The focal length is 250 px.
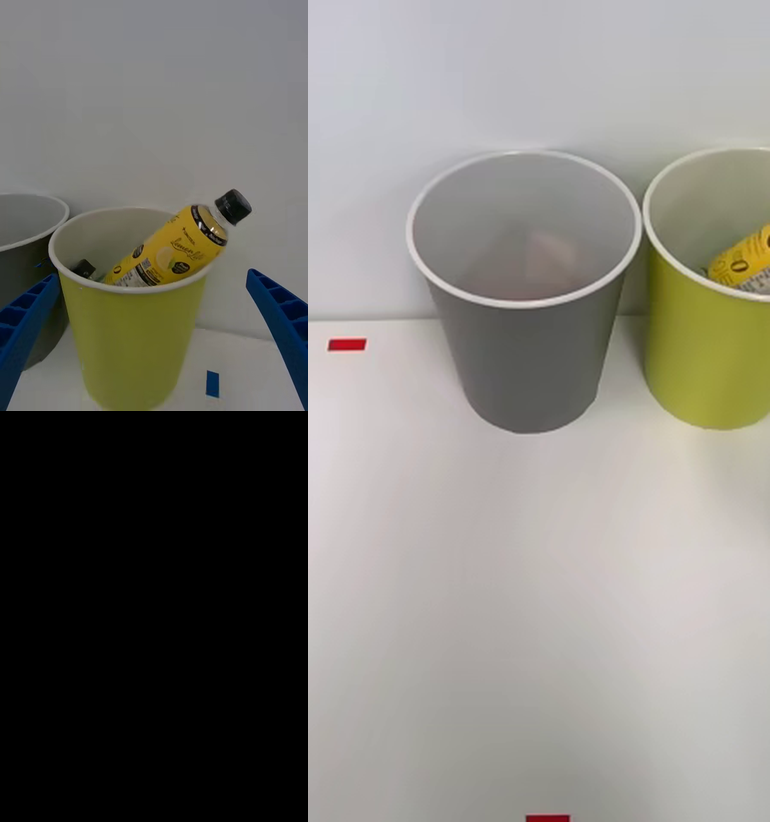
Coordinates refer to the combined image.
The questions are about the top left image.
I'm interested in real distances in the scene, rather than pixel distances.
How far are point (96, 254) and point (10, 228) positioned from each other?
0.563 feet

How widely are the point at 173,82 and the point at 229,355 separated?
1.444 ft

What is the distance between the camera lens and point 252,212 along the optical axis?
378 millimetres

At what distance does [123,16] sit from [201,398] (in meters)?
0.53

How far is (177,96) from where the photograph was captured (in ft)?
1.12

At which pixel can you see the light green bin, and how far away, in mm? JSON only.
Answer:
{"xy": [132, 340], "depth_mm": 268}

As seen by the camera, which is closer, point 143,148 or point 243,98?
point 243,98

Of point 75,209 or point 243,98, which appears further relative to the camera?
point 75,209

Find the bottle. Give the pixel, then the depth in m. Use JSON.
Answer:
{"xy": [173, 246], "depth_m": 0.258}

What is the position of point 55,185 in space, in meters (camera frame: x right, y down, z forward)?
(-0.166, -0.034, 0.424)

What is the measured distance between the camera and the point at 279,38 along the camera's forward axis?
298mm

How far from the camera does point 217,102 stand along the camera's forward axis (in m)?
0.33

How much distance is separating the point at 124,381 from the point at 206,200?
0.26 meters

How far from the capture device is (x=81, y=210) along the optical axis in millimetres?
434

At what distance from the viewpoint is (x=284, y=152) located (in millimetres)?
340

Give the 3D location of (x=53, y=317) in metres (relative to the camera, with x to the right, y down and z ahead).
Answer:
(-0.160, 0.179, 0.401)

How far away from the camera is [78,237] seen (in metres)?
0.36

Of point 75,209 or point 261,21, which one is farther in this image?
point 75,209

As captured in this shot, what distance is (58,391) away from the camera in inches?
14.03
